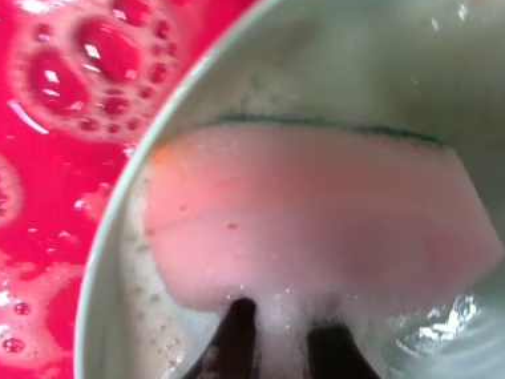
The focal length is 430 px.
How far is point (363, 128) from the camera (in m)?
0.092
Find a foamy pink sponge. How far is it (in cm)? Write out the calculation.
Location: (307, 213)
Edge pixels: (322, 301), (326, 127)
Size in the image = √((326 - 322)² + (301 - 127)²) = 174 px
Actual size ≈ 3.3 cm
Depth = focal length × actual size / size in the image = 430 × 3.3 / 174 = 8.2 cm
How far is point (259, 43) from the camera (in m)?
0.083
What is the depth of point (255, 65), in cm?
8.5
